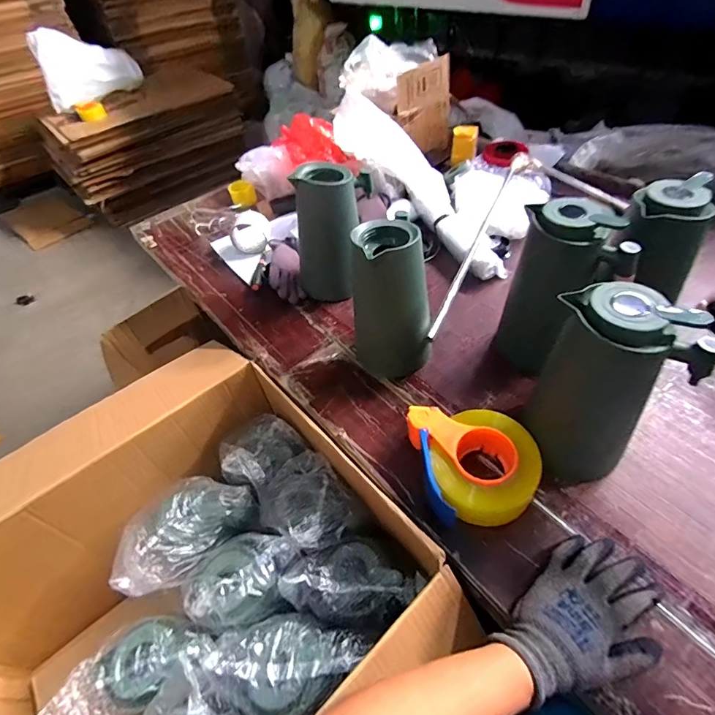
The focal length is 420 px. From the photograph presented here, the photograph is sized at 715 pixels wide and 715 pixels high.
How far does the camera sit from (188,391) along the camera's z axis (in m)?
0.72

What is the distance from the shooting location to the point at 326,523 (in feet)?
1.93

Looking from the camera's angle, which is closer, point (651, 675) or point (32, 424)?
point (651, 675)

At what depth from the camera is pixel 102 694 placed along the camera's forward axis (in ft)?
1.75

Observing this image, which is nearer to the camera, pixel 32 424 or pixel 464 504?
pixel 464 504

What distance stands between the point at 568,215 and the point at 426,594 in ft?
1.61

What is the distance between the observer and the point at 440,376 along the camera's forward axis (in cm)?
69.3

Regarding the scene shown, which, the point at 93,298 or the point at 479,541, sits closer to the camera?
the point at 479,541

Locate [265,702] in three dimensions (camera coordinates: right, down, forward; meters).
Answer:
(-0.103, 0.394, 0.506)

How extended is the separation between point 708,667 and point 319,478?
19.41 inches

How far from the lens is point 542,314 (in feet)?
2.01

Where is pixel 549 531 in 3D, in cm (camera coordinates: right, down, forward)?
(24.0, 21.3, 51.5)

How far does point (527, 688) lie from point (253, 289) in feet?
2.51

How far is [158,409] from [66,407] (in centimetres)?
120.3

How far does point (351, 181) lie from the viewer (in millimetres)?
722

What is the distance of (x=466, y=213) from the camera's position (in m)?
0.91

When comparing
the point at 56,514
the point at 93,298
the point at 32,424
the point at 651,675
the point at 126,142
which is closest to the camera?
the point at 651,675

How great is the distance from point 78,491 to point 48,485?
0.04 meters

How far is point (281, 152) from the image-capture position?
106.4 centimetres

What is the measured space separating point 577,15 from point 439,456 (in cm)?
236.2

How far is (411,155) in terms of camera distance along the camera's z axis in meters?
1.04

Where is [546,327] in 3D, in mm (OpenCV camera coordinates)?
(291, -47, 619)

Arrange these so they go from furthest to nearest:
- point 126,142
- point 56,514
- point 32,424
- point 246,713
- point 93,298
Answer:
point 126,142 > point 93,298 > point 32,424 > point 56,514 > point 246,713
